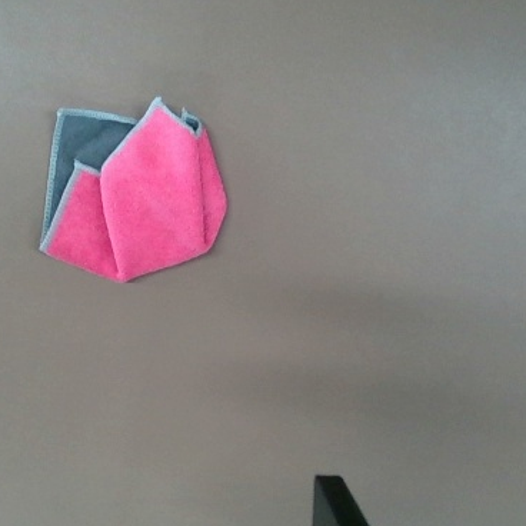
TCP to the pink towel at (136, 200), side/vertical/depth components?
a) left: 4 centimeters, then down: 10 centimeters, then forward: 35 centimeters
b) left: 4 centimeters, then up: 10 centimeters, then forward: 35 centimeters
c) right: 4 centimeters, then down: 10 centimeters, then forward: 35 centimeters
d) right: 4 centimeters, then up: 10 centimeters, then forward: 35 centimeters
b) left: 4 centimeters, then up: 10 centimeters, then forward: 35 centimeters
